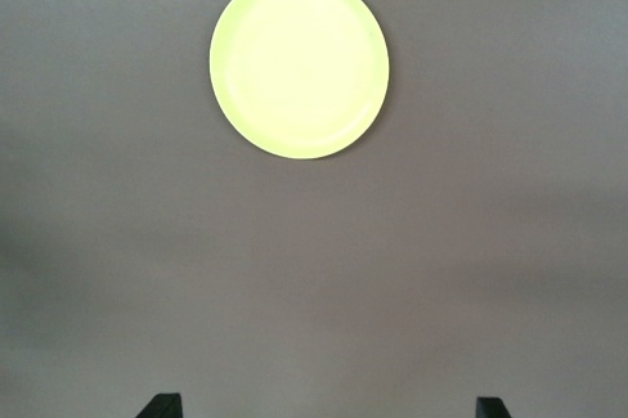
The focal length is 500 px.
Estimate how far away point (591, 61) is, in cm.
51.6
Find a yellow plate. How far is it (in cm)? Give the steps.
Position in the image: (300, 66)
Opposite edges: (210, 64), (387, 64)
Apparent size = 387 - 210 = 177 px
True size: about 18.4 cm
Depth = focal length * true size / apparent size = 500 * 18.4 / 177 = 52.0 cm
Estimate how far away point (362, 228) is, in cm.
58.0
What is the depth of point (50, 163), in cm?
56.4
